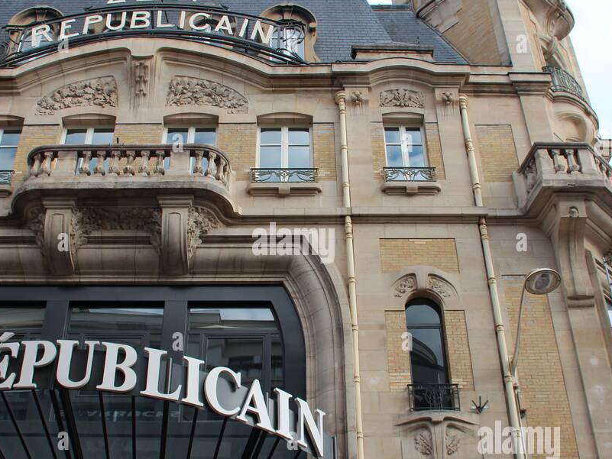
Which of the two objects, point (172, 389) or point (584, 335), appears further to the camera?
point (584, 335)

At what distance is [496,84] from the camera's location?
1858 centimetres

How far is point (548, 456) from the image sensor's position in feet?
42.1

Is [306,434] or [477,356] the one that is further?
[477,356]

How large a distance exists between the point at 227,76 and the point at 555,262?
9.24 meters

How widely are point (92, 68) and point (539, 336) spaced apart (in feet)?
41.7

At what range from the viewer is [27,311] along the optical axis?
15269 millimetres

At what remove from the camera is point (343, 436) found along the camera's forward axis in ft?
42.0

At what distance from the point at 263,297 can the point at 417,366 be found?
11.5 ft

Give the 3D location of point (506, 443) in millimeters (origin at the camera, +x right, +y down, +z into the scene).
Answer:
(3579, 3809, 12811)

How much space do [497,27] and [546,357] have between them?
420 inches

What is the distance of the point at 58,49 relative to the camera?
19.4m

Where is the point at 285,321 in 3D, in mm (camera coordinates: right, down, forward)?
(-424, 1884, 14854)

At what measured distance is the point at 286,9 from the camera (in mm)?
20993

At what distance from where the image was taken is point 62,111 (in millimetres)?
18326

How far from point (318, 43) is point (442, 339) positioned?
32.2ft

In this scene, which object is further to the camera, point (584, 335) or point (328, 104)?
point (328, 104)

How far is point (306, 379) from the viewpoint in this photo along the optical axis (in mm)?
13915

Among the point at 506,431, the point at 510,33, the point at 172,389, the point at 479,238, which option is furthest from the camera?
the point at 510,33

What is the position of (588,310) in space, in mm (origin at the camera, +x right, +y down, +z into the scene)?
(5654, 1627, 14602)

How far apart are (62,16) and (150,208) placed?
9038 millimetres

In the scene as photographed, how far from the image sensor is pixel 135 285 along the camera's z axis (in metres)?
15.4

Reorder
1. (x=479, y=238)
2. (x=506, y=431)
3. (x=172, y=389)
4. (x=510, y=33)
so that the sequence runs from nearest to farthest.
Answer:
(x=172, y=389) → (x=506, y=431) → (x=479, y=238) → (x=510, y=33)
